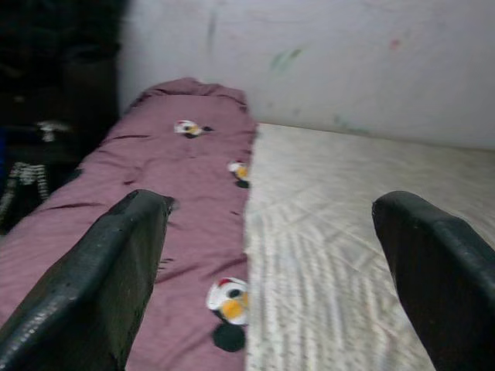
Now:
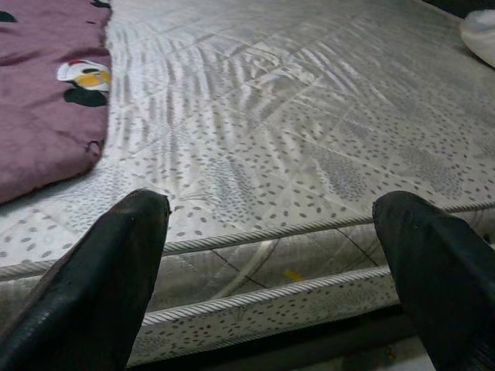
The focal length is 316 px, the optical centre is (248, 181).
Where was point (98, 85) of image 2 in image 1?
[240, 316]
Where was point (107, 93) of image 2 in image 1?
[246, 325]
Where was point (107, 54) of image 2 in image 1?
[245, 259]
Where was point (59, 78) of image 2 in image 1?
[209, 305]
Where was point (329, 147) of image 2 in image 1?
out of view
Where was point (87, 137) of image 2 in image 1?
out of view
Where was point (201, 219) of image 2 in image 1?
out of view
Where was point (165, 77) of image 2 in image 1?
[298, 301]
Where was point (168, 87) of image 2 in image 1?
[300, 319]
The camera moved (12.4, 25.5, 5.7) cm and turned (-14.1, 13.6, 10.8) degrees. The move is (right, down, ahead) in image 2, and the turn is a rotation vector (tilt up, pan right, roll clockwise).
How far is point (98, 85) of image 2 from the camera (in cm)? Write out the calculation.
In image 1: (240, 316)
Lens distortion: small
Without the rotation = (240, 316) rotated by (14.1, -13.6, -10.8) degrees = (184, 240)
Disparity in y = 240 - 85 = 155 px
Pixels from centre = 240 - 181 = 59 px
Depth = (focal length * move down - pixels from centre * move ahead) / disparity = (316 * 25.5 - 59 * 5.7) / 155 = (8058 - 336.3) / 155 = 7721.7 / 155 = 49.8 cm
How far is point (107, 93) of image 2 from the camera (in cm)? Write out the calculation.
In image 1: (246, 325)
Lens distortion: small
Without the rotation = (246, 325) rotated by (14.1, -13.6, -10.8) degrees = (191, 246)
Disparity in y = 246 - 93 = 153 px
Pixels from centre = 246 - 181 = 65 px
Depth = (focal length * move down - pixels from centre * move ahead) / disparity = (316 * 25.5 - 65 * 5.7) / 153 = (8058 - 370.5) / 153 = 7687.5 / 153 = 50.2 cm
